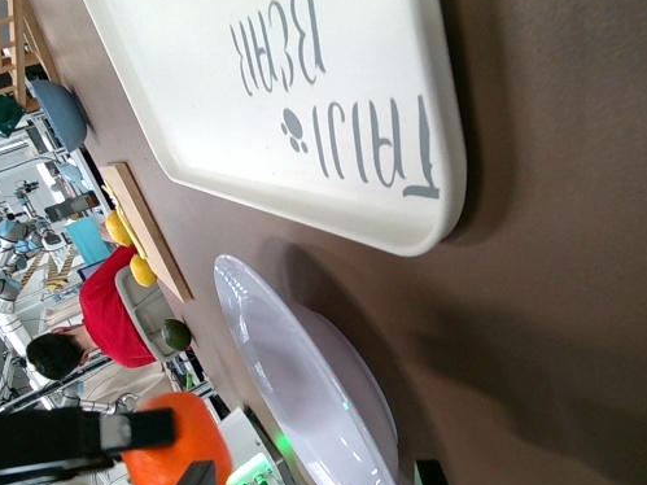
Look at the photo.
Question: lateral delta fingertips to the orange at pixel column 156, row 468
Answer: 11.0 cm left

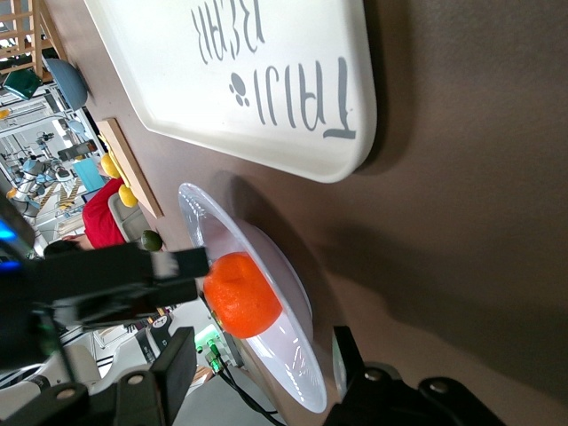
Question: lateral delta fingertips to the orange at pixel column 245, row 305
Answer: 1.9 cm left

